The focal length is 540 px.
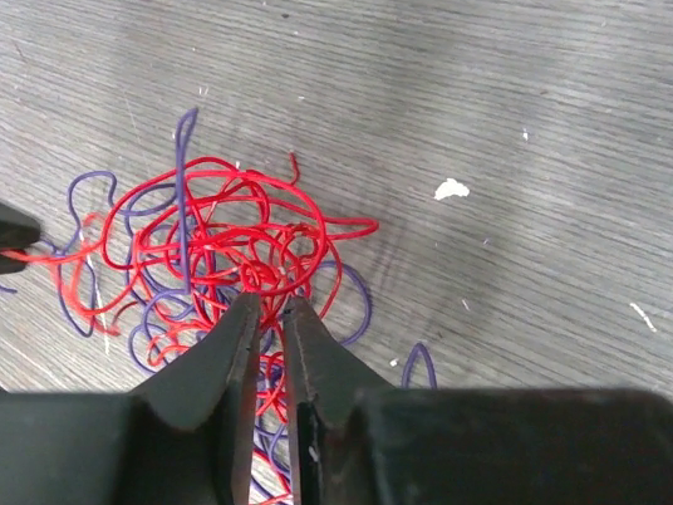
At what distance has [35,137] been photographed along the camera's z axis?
0.846 feet

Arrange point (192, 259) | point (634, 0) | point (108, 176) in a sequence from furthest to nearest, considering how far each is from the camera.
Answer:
point (108, 176), point (192, 259), point (634, 0)

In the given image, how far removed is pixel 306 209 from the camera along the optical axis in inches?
7.86

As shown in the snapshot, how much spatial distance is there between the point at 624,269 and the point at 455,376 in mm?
61

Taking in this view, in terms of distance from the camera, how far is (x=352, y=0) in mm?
184

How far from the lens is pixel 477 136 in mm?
174

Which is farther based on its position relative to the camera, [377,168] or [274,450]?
[274,450]

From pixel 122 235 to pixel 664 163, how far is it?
0.676 ft

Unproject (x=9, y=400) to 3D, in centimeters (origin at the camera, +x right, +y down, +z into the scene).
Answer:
(-2.0, 0.9, 3.2)

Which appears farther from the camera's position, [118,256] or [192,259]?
[118,256]

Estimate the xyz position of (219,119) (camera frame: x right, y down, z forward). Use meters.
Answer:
(-0.047, -0.053, 0.212)

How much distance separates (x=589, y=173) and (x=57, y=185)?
0.230 meters

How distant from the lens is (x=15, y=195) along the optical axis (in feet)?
0.884

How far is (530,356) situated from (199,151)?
0.144 m

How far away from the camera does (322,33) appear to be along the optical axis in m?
0.190

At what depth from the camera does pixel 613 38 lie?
157 mm

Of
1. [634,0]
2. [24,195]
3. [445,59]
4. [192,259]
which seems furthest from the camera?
[24,195]

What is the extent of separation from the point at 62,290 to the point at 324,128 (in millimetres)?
165

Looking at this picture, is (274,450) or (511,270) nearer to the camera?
(511,270)

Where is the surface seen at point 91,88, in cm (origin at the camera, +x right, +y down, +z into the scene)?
(-11.3, -7.6, 23.8)

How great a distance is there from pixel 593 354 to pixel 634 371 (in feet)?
0.036

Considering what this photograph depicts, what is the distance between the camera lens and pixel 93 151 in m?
0.243

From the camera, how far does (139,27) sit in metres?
0.222
